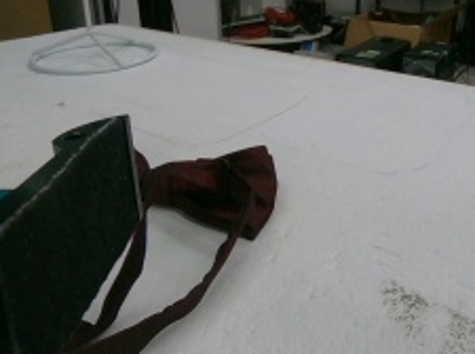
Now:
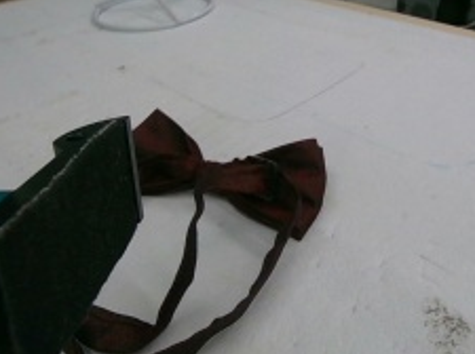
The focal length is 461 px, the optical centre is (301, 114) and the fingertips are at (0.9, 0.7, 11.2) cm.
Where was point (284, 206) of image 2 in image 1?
[235, 204]
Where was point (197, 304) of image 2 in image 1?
[145, 302]
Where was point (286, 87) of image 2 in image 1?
[232, 116]
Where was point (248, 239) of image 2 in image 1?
[198, 242]
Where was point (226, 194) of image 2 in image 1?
[176, 202]
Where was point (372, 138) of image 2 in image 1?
[320, 153]
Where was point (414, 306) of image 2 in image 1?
[372, 289]
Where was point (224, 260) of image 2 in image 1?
[174, 262]
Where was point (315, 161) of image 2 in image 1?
[266, 167]
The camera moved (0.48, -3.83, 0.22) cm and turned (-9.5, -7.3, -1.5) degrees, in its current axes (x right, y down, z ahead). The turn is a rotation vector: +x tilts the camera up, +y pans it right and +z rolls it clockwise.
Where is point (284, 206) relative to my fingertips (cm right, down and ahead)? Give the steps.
Same point in image 1: (235, 204)
Lens distortion: small
Corrected for the turn = (235, 204) rotated by (9.5, 7.3, 1.5) degrees = (294, 125)
Disparity in y = 125 − 206 = -81 px
Pixels from centre = 125 − 114 = 11 px
Depth = (focal length × move down − pixels from centre × move ahead) / disparity = (461 × (-3.83) − 11 × 0.22) / (-81) = (-1765.63 − 2.42) / (-81) = -1768.05 / (-81) = 21.8 cm
Right of the camera = (x − centre x) × depth / focal length = (284 − 301) × 21.8 / 461 = -0.8 cm
Down from the camera = (y − centre y) × depth / focal length = (206 − 114) × 21.8 / 461 = 4.4 cm
From the fingertips = (right, down, depth) − fingertips = (-0.8, 4.4, 21.8) − (0.9, 0.7, 11.2) = (-1.7, 3.7, 10.6) cm
Would closing now pinch that exact spot? no
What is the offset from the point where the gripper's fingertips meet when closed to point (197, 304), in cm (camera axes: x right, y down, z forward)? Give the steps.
Same point in image 1: (145, 302)
Lens distortion: small
Corrected for the turn = (145, 302) rotated by (9.5, 7.3, 1.5) degrees = (211, 210)
Disparity in y = 210 − 304 = -94 px
Pixels from centre = 210 − 114 = 96 px
Depth = (focal length × move down − pixels from centre × move ahead) / disparity = (461 × (-3.83) − 96 × 0.22) / (-94) = (-1765.63 − 21.12) / (-94) = -1786.75 / (-94) = 19.0 cm
Right of the camera = (x − centre x) × depth / focal length = (197 − 301) × 19.0 / 461 = -4.3 cm
Down from the camera = (y − centre y) × depth / focal length = (304 − 114) × 19.0 / 461 = 7.8 cm
From the fingertips = (right, down, depth) − fingertips = (-4.3, 7.8, 19.0) − (0.9, 0.7, 11.2) = (-5.2, 7.1, 7.8) cm
Would closing now pinch that exact spot? no
